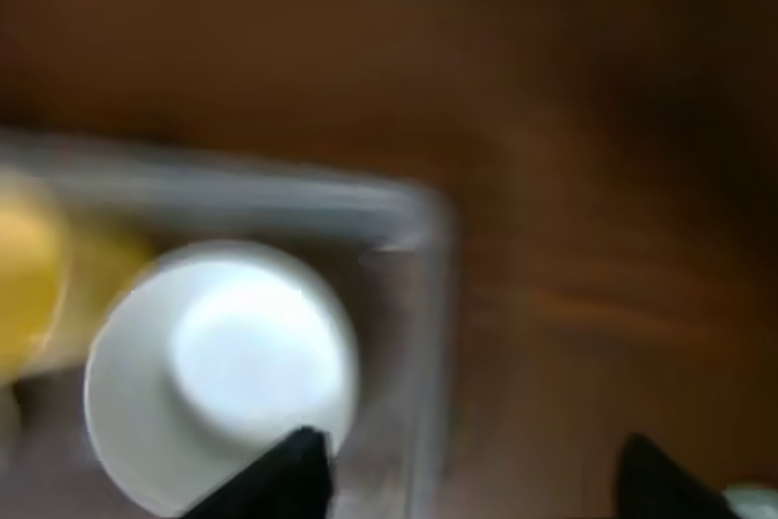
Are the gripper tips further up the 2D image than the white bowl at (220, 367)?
No.
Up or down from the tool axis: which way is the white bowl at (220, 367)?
Down.
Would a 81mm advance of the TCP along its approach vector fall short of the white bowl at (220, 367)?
Yes.
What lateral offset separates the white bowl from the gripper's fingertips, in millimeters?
129mm to the left.
